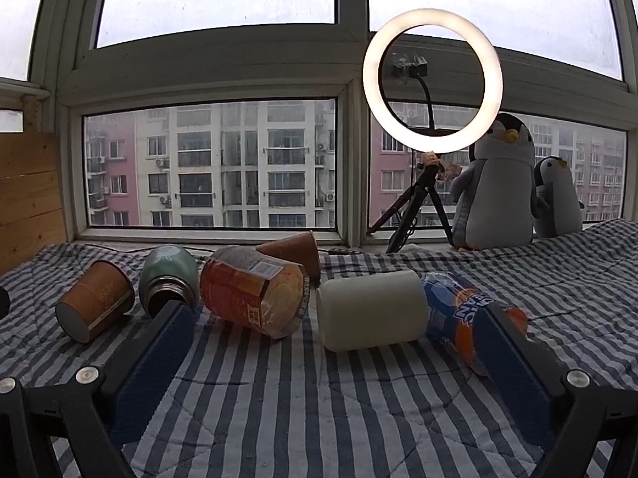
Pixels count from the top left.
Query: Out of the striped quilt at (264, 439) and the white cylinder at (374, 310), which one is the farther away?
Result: the white cylinder
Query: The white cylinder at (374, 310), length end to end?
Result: around 0.103 metres
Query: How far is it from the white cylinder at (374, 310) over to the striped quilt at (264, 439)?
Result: around 0.153 metres
